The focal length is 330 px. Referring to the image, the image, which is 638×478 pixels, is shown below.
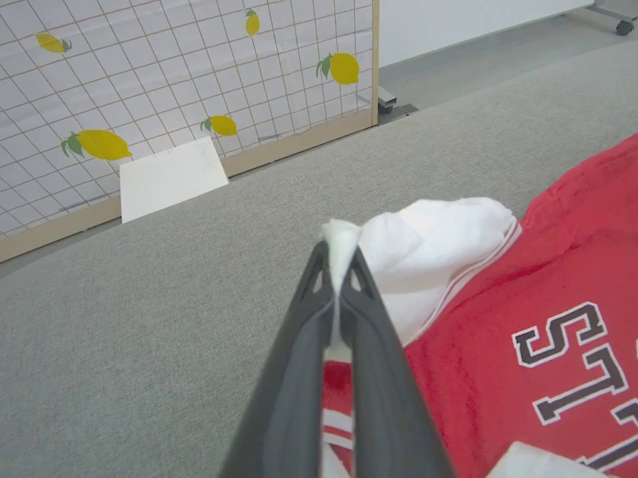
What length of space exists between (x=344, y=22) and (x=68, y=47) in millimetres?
565

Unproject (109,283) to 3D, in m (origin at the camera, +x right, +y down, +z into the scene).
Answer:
(-0.183, 0.039, 0.284)

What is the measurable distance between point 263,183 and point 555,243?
0.889 ft

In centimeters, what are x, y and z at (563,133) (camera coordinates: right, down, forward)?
(26.1, -11.3, 33.1)

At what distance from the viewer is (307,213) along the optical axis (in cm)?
30.0

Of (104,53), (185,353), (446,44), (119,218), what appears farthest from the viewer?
(446,44)

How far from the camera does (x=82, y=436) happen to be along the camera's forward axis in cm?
20.9

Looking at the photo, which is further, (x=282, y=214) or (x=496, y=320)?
(x=282, y=214)

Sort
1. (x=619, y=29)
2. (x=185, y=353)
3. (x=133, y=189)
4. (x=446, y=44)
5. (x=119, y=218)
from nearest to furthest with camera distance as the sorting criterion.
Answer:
(x=185, y=353) → (x=133, y=189) → (x=119, y=218) → (x=446, y=44) → (x=619, y=29)

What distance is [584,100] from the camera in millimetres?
369

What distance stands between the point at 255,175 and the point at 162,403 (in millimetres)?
236

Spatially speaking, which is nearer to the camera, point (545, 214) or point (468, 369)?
point (468, 369)

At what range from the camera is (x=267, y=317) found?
240 mm

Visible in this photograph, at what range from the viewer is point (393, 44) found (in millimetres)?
1011

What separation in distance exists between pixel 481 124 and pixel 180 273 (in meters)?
0.355

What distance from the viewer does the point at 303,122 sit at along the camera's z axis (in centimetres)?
88.1

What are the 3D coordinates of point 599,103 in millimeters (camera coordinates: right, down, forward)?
(333, -160, 361)

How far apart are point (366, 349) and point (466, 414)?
16.0 centimetres

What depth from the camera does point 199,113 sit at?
746mm

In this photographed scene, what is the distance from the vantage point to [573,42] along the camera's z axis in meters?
1.208

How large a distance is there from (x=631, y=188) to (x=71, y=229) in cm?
105.8

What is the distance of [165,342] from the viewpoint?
239mm

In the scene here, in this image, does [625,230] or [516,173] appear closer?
[625,230]
